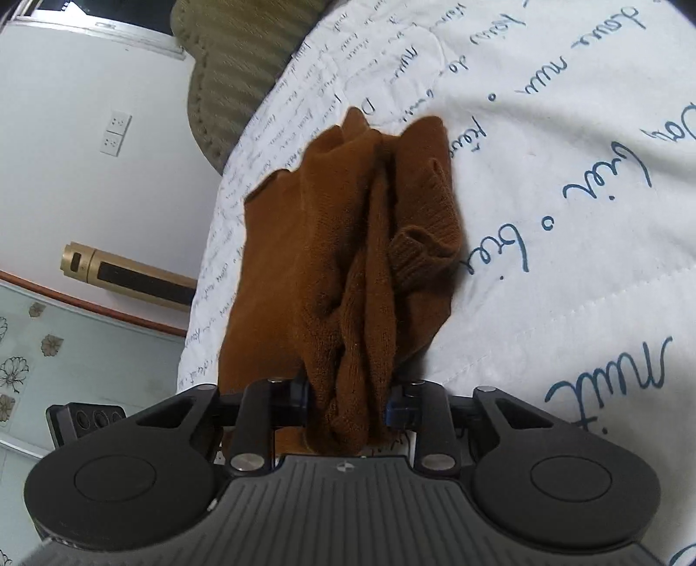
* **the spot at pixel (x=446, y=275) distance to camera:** 5.3 inches
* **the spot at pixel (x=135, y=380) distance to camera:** 39.8 inches
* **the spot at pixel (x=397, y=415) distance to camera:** 3.7 inches
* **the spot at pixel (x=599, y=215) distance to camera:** 3.3 inches
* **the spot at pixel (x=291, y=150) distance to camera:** 15.6 inches
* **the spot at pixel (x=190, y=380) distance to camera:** 19.3 inches
